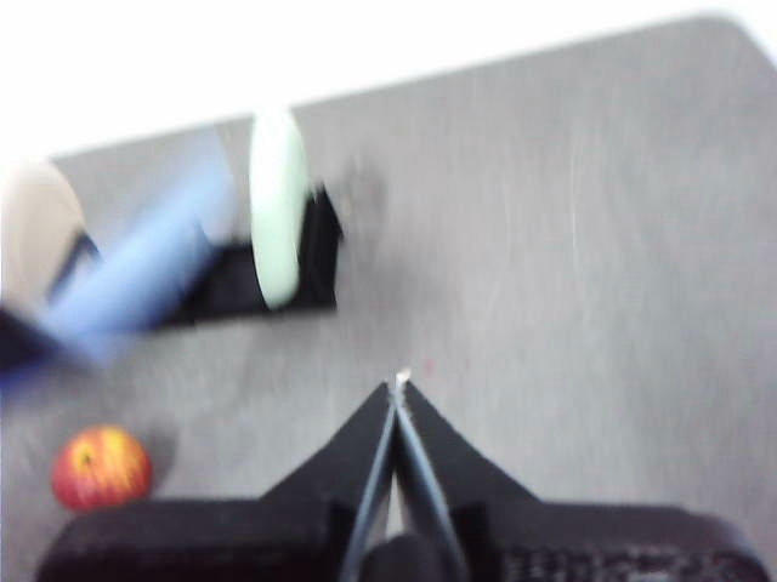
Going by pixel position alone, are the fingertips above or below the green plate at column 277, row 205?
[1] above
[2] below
[2] below
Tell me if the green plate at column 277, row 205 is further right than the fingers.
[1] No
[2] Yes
[1] No
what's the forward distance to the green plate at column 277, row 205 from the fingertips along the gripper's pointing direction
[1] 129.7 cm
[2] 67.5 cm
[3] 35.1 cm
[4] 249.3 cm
[3] 35.1 cm
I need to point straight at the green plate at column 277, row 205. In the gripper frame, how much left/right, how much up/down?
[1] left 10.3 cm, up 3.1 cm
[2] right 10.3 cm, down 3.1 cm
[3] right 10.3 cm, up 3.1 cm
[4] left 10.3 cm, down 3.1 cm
[4] left 10.3 cm, down 3.1 cm
